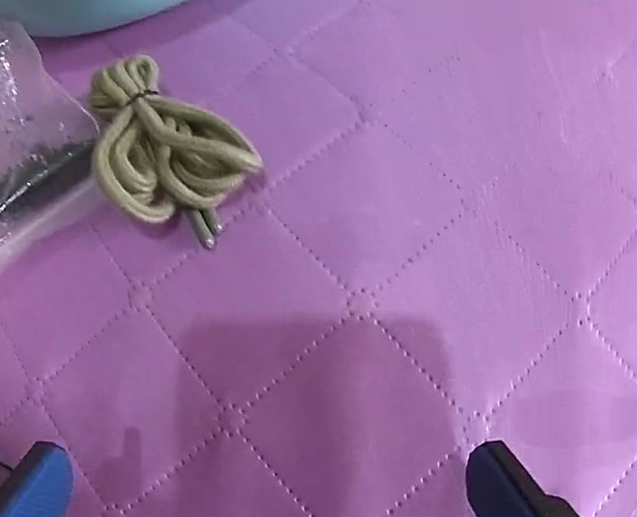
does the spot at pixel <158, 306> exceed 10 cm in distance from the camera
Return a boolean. true
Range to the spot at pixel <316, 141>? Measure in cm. 19.8 cm
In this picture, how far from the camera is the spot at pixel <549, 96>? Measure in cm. 20.3 cm
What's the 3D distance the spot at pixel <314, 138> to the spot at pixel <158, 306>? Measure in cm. 9.4 cm
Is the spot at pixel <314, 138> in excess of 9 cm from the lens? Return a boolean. true
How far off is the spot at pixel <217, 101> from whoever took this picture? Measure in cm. 21.0 cm
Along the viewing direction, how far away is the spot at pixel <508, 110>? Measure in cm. 20.0 cm
